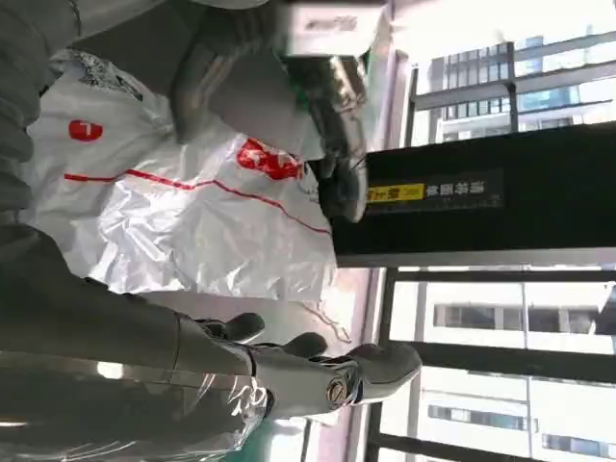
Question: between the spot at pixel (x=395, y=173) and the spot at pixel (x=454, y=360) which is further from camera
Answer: spot at pixel (x=454, y=360)

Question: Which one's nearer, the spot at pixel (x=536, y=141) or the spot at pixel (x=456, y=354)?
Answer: spot at pixel (x=536, y=141)

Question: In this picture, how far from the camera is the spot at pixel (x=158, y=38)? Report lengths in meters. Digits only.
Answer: 0.403

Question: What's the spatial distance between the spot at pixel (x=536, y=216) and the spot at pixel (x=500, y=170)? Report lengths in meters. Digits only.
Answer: 0.066

